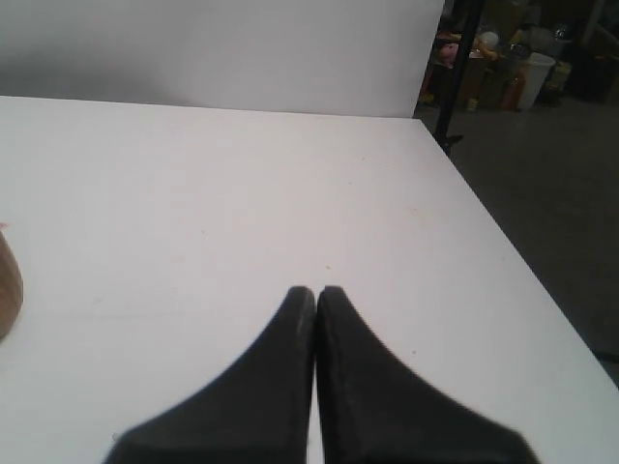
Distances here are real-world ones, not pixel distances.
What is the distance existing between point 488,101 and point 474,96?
15.7cm

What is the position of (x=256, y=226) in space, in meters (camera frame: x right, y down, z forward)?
(-0.050, 0.013, 0.456)

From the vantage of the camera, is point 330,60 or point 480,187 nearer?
point 330,60

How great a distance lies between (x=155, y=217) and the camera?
0.450 meters

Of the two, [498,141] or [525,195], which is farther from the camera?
[498,141]

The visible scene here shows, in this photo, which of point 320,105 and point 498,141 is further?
point 498,141

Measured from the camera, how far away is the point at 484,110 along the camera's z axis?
11.222 feet

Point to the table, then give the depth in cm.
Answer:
(194, 193), 49.3 cm

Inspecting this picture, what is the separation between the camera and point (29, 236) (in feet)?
1.326

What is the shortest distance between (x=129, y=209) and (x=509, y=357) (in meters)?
0.352

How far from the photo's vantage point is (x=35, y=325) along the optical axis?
1.077ft

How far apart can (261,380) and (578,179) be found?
294.1cm

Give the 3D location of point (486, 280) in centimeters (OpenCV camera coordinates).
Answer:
(15.8, 6.1, 42.6)

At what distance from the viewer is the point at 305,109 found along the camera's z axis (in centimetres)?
72.5

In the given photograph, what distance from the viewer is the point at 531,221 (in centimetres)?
216.0

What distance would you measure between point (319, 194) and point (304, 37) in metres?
0.272

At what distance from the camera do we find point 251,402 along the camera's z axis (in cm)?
6.7

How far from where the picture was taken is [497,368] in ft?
1.124
